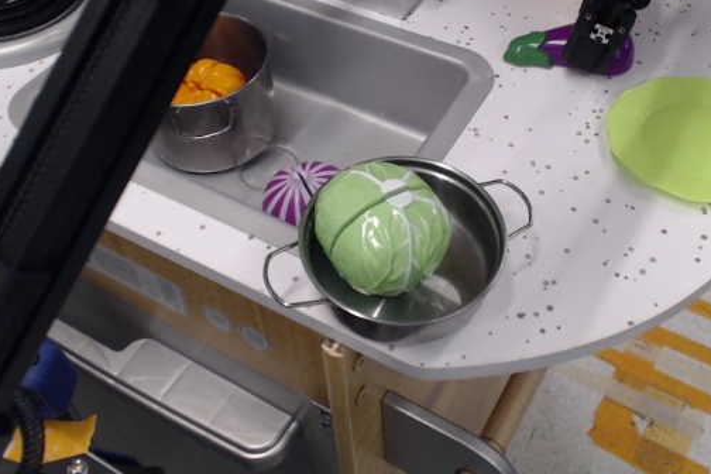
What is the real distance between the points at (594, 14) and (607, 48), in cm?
3.0
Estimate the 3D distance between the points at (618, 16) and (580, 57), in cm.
4.4
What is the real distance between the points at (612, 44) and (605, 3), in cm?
2.7
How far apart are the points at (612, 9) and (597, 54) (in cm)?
4.5
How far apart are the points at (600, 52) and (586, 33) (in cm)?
2.2
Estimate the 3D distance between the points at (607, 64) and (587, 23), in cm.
3.2
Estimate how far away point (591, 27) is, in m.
0.489
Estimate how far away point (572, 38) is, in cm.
50.2
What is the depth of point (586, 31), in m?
0.492
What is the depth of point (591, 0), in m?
0.482
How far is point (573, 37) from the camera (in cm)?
50.0
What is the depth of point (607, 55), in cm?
50.0
